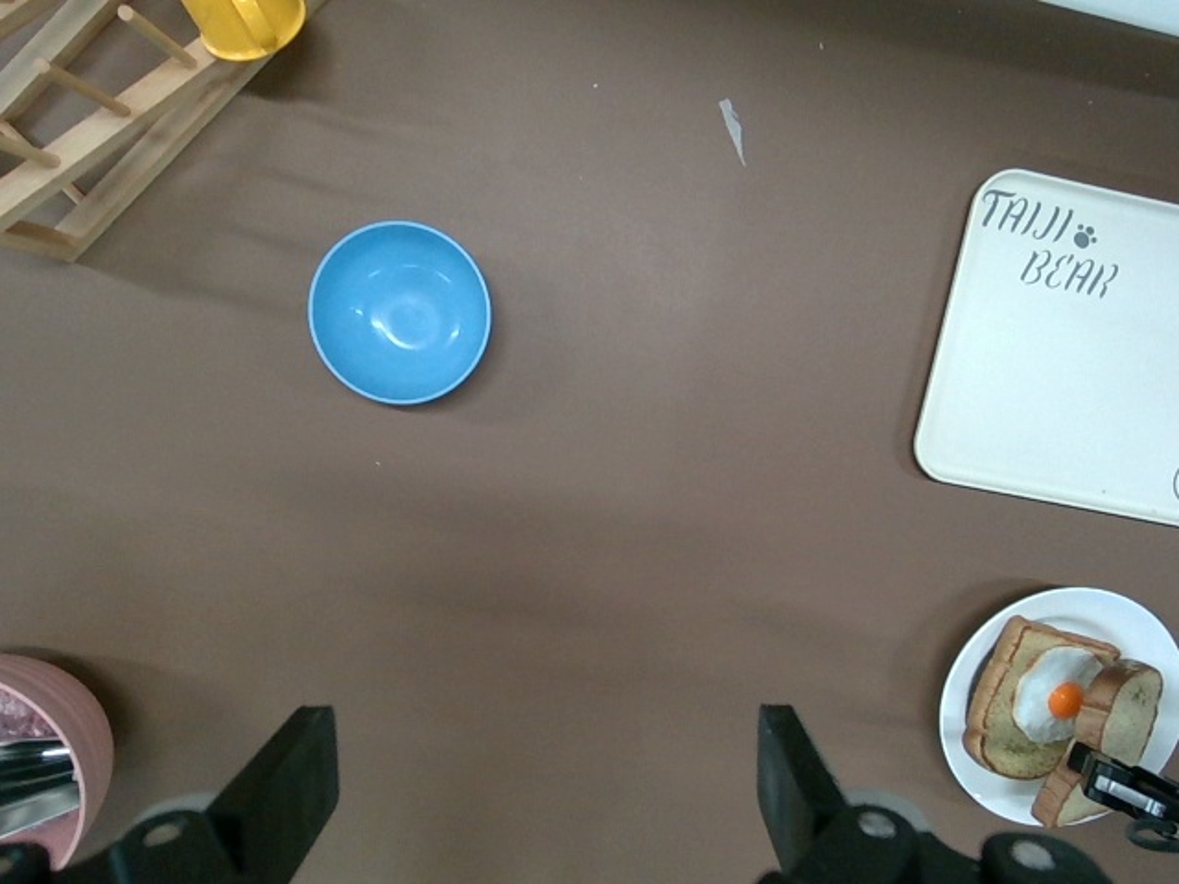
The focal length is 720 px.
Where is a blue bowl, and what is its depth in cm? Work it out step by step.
Position in the image: (398, 304)
Opposite edges: (334, 247), (465, 379)
Span in pixels = √((465 − 334)² + (379 − 247)²) = 186 px
Physical span ≈ 13.5 cm
Distance from the camera = focal length × physical span ÷ span in pixels = 720 × 13.5 ÷ 186 = 52.3 cm
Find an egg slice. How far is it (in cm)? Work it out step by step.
Position in the image: (1050, 691)
Opposite edges: (1031, 740), (1072, 647)
Span in pixels = √((1072 − 1031)² + (740 − 647)²) = 102 px
Physical span ≈ 8.8 cm
Distance from the camera = focal length × physical span ÷ span in pixels = 720 × 8.8 ÷ 102 = 62.1 cm
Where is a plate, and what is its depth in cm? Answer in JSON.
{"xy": [1102, 616], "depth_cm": 61.0}
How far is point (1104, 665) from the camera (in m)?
0.60
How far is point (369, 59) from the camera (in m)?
0.55
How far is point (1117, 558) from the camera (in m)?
0.63
